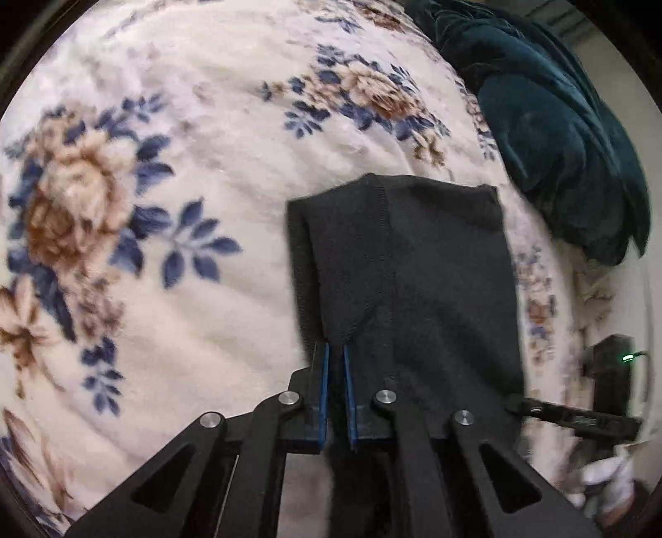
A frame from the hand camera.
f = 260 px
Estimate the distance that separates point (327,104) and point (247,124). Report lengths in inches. 3.1 inches
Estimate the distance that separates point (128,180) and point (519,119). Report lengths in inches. 20.9 inches
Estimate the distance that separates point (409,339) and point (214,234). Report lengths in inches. 5.2 inches
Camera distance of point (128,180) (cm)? 10.7 centimeters
